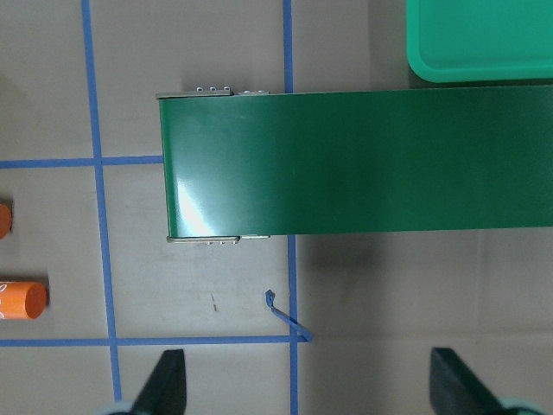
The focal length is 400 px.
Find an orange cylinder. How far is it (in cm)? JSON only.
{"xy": [23, 300], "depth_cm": 47.8}
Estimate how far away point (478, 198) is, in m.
0.428
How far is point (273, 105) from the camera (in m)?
0.417
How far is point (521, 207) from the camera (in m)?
0.428
